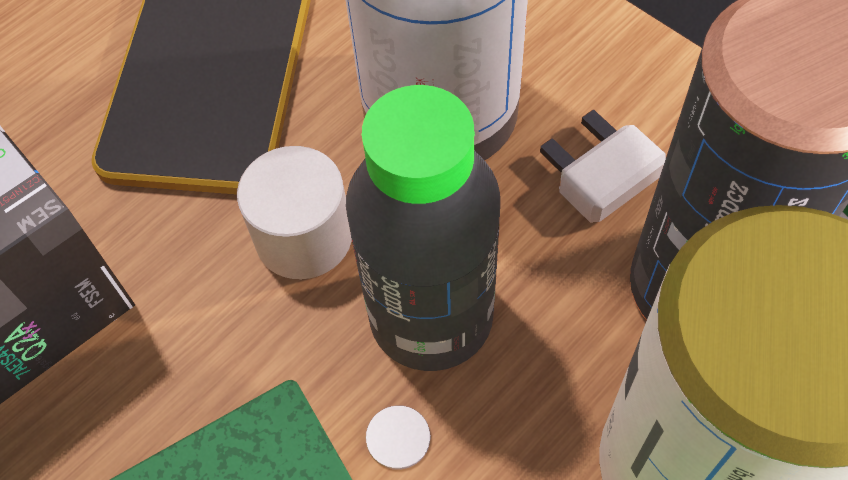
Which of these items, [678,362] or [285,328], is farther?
[285,328]

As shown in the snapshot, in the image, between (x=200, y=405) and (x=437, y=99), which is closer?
(x=437, y=99)

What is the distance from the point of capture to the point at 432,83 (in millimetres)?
341

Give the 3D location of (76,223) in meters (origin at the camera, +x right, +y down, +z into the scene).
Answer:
(-0.111, -0.005, 0.312)

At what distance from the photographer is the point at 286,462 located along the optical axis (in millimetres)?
300

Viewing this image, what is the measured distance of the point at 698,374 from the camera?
21.9cm

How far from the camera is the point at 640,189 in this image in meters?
0.379

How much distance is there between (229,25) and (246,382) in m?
0.161

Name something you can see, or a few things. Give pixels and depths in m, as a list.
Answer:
- plug (606, 167): 0.372 m
- bottle (425, 229): 0.271 m

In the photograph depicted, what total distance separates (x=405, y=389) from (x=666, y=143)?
0.147m

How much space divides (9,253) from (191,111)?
120mm

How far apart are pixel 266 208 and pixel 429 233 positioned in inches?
3.67

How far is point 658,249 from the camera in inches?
12.47

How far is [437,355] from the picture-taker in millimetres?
338

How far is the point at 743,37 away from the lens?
249mm

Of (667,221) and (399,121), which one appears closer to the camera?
(399,121)

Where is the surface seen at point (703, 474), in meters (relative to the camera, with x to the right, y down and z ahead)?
(0.069, 0.058, 0.242)

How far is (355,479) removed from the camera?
33.3 cm
